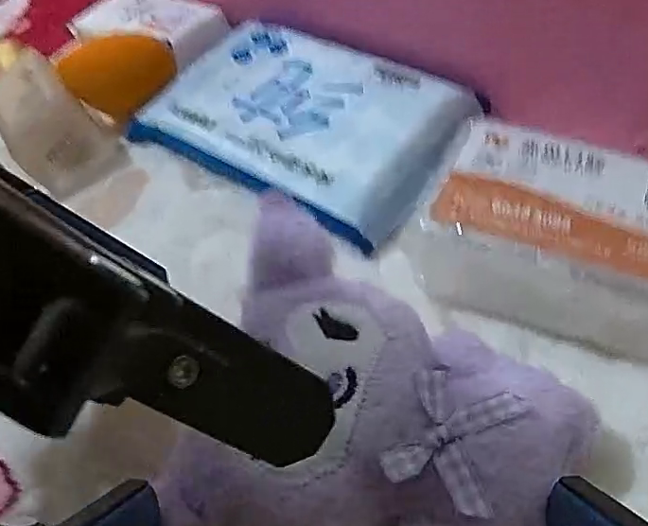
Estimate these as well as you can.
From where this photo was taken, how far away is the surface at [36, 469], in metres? Close to 0.182 m.
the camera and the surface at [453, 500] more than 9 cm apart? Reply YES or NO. YES
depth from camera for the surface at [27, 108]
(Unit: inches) Somewhere near 10.6 in.
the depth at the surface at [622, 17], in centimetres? It's roughly 19.6 cm from the lens.
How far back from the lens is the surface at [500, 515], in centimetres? I'd estimate 14.0 cm.
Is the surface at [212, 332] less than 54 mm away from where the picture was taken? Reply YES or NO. NO
